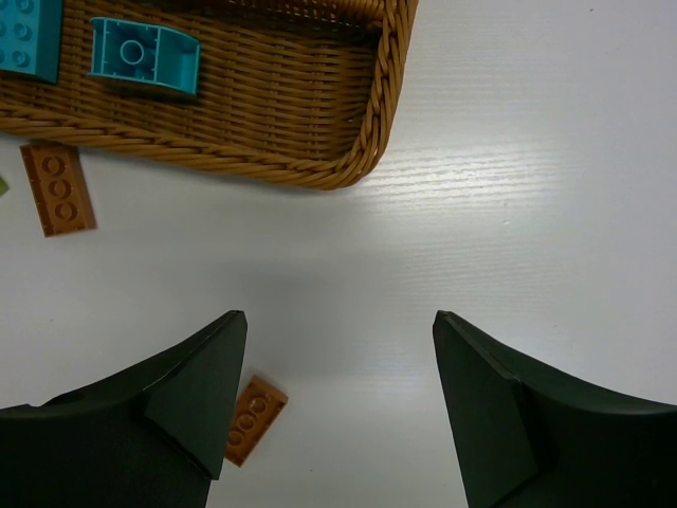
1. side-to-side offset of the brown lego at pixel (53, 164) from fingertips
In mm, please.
Approximately 199 millimetres left.
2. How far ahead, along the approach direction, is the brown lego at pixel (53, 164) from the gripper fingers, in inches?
Something like 6.2 inches.
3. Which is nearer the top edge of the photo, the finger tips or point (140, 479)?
The finger tips are nearer the top of the photo than point (140, 479).
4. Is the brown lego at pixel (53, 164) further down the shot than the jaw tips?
No.
